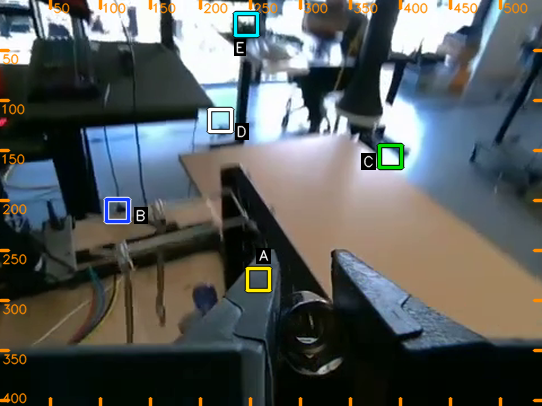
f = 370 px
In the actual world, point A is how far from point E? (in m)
2.60 meters
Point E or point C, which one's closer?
point E
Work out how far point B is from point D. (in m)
2.27 meters
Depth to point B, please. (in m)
0.90 meters
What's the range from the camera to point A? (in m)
0.09 meters
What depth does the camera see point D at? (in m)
3.06 meters
